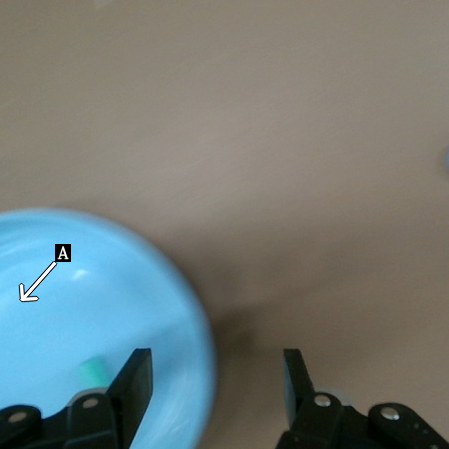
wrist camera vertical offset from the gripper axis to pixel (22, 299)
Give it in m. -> up by 0.012
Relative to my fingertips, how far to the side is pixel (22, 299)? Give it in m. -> left by 0.126
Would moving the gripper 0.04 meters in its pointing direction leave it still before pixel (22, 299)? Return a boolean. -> True
